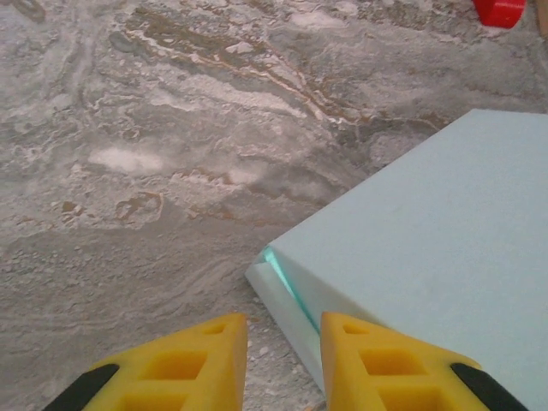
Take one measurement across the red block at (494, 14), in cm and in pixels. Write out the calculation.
True size ≈ 3.3 cm
Opposite edges: (479, 14), (521, 14)
Size in pixels = 521 - 479 = 42 px
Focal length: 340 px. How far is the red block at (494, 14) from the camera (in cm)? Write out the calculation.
Depth = focal length · true size / size in pixels = 340 · 3.3 / 42 = 26.7 cm
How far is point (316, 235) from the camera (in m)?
0.122
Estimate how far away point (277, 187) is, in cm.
18.1
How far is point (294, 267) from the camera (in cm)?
11.7
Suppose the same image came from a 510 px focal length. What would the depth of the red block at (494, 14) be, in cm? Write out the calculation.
Depth = focal length · true size / size in pixels = 510 · 3.3 / 42 = 40.1 cm
